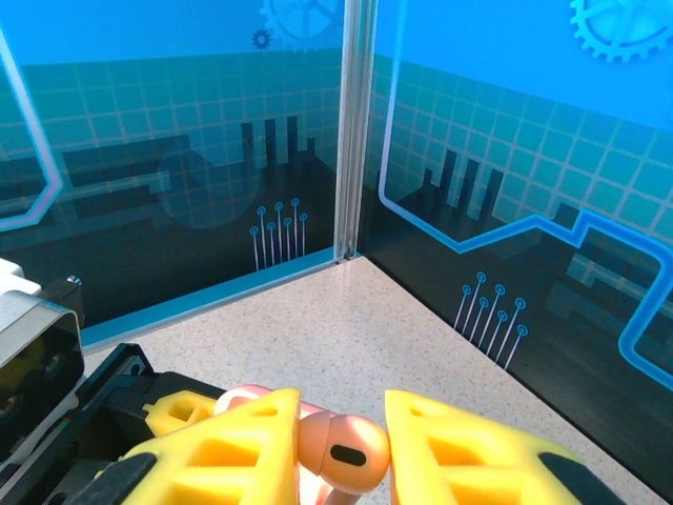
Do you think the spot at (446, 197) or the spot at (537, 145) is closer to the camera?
The spot at (537, 145)

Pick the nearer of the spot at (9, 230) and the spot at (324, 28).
The spot at (9, 230)

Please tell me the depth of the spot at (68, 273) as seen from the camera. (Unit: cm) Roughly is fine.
64 cm

